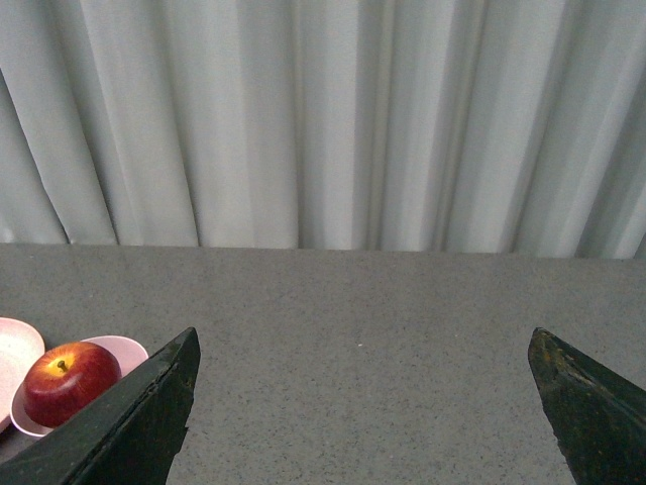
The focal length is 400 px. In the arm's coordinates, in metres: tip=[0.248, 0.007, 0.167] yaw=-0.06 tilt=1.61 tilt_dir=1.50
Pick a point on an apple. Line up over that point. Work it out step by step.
Apple: pixel (69, 382)
Where the gripper would land: below the picture
Gap right in the picture: about -0.233 m
Gap up in the picture: about 0.175 m
Picture right, in the arm's axes = (cos(yaw), sin(yaw)) = (cos(-0.06), sin(-0.06)) = (0.998, -0.060)
Picture up, in the arm's axes = (-sin(yaw), cos(yaw)) = (0.060, 0.998)
Move = gap right * picture right + gap up * picture up = -0.233 * (0.998, -0.060) + 0.175 * (0.060, 0.998) = (-0.222, 0.189) m
New position = tip + move = (0.248, 0.007) + (-0.222, 0.189) = (0.026, 0.196) m
Length of the move = sqrt((-0.222)^2 + 0.189^2) = 0.292 m
Lined up before the move (within 0.02 m)? 0.292 >= 0.02, so no
